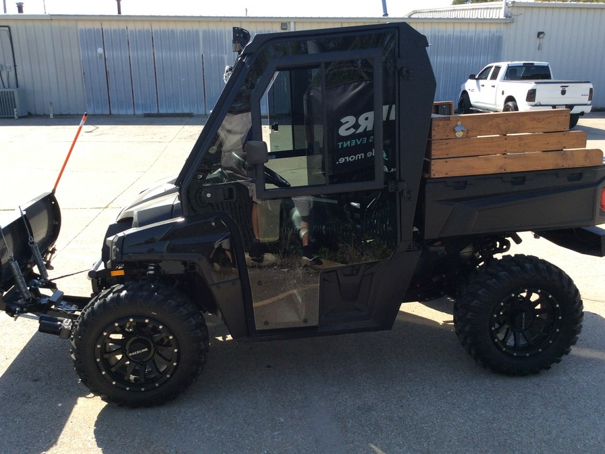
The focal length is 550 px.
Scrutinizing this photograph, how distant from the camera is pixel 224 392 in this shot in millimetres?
3572

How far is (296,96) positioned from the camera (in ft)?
10.8

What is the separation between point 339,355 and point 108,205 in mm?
5376

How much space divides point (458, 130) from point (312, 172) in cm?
94

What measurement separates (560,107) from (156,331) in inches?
551

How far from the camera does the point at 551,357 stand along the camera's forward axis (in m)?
3.67

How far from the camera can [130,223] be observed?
372cm

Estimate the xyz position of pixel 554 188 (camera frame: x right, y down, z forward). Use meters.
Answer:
(1.61, -0.24, 3.49)

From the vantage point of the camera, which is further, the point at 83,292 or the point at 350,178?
the point at 83,292

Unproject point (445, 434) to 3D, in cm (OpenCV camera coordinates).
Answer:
(82, 119, 313)

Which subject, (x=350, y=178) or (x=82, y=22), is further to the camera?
(x=82, y=22)

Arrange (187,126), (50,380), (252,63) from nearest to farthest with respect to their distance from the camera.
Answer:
(252,63)
(50,380)
(187,126)

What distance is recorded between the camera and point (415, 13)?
27969mm

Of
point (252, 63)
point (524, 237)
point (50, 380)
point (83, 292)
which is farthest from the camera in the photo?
point (524, 237)

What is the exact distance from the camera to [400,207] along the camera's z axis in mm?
3326

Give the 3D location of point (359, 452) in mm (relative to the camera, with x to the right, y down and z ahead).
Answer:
(312, 1236, 2992)

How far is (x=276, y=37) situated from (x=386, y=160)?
37.5 inches

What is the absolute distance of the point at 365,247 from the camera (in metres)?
3.42

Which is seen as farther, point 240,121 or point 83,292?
point 83,292

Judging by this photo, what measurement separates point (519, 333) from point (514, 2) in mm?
18694

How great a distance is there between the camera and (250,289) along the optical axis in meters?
3.36

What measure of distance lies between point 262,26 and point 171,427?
665 inches

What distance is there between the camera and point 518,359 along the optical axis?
3656 millimetres
